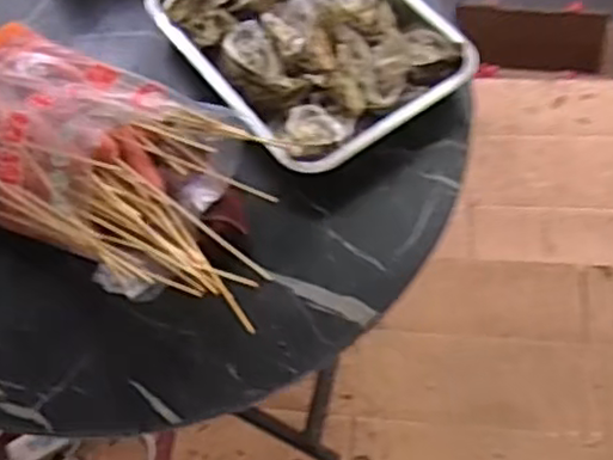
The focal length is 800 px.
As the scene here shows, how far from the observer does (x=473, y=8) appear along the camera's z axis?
6.269 ft

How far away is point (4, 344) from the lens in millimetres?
822

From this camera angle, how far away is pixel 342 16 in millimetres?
924

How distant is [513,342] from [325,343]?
2.565 ft

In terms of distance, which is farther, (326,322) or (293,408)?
(293,408)

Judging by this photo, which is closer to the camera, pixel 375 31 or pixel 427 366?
pixel 375 31

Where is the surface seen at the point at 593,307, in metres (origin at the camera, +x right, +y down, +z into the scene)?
(0.543, 0.147, 1.504)

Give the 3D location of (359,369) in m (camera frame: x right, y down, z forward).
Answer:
(0.097, 0.256, 1.476)

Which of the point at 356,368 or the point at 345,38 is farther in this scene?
the point at 356,368

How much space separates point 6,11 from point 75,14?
8.8 cm

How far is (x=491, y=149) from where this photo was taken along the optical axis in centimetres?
164.0

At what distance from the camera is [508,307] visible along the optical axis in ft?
4.92

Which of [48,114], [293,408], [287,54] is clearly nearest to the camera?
[48,114]

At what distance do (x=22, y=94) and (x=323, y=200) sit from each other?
1.069 feet

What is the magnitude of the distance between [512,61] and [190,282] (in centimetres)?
141.4

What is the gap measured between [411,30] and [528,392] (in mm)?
787

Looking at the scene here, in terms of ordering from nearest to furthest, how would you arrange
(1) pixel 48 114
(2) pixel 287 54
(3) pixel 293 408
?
(1) pixel 48 114 < (2) pixel 287 54 < (3) pixel 293 408

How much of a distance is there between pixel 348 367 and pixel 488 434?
0.905 feet

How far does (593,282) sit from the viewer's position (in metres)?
1.53

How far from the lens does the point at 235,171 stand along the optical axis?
83.6 cm

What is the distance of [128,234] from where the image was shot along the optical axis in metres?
0.80

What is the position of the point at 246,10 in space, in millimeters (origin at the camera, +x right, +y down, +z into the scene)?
(-71, -264, 957)

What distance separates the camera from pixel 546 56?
6.412 feet
